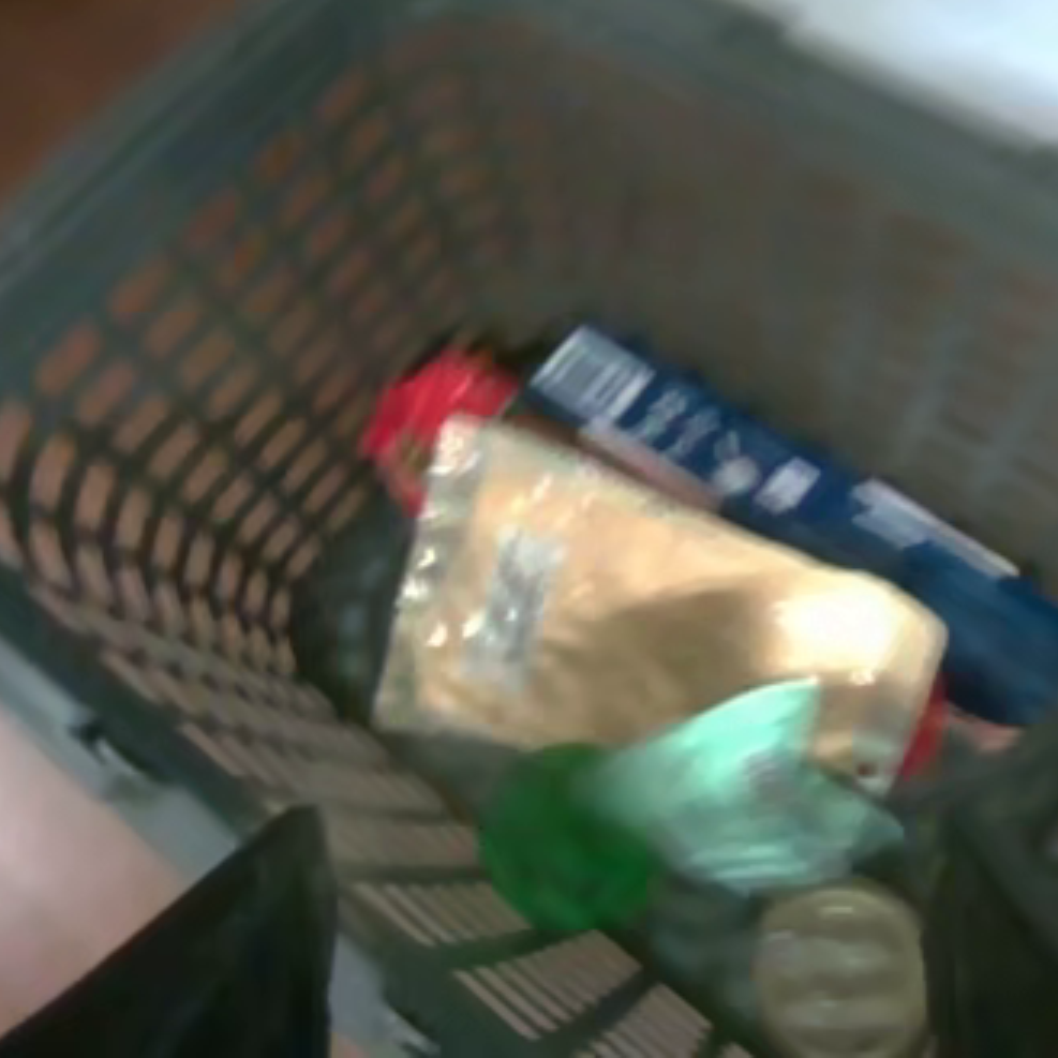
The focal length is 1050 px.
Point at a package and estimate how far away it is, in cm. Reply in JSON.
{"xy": [599, 609], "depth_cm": 45.6}
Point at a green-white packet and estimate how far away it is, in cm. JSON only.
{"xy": [815, 828], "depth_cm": 39.4}
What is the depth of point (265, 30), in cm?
36.0
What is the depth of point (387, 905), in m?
0.277
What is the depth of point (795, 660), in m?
0.421
